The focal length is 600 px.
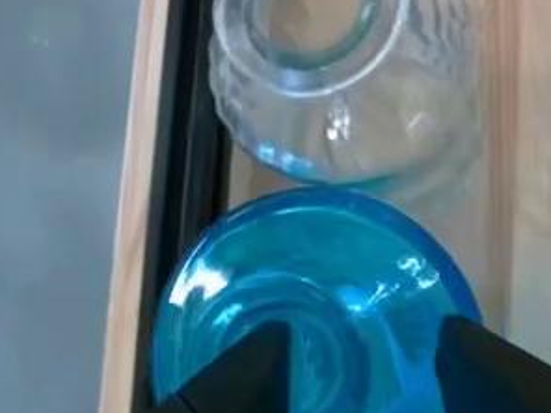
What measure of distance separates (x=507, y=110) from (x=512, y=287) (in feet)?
0.17

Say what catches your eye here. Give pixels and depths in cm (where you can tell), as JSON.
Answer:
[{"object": "blue vase", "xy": [317, 348], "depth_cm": 10.5}, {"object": "clear vase", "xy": [324, 53]}]

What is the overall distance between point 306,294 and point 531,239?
3.49 inches

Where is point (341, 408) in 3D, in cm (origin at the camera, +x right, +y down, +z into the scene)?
(1.2, 3.5, 10.3)

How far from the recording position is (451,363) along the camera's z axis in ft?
0.31

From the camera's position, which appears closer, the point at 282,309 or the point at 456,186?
the point at 282,309

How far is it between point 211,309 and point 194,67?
0.353 ft

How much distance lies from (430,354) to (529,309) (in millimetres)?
73

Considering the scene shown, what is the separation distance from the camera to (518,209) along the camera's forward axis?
16.7cm

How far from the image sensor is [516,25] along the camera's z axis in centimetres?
17.4

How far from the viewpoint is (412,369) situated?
0.10 m

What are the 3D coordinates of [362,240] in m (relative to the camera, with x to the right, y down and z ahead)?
(0.016, 0.006, 0.108)

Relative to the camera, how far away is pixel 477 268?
168 mm

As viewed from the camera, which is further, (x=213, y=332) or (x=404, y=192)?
(x=404, y=192)

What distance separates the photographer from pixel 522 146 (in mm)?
169

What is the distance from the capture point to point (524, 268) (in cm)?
16.4

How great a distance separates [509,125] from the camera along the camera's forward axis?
17.1 centimetres
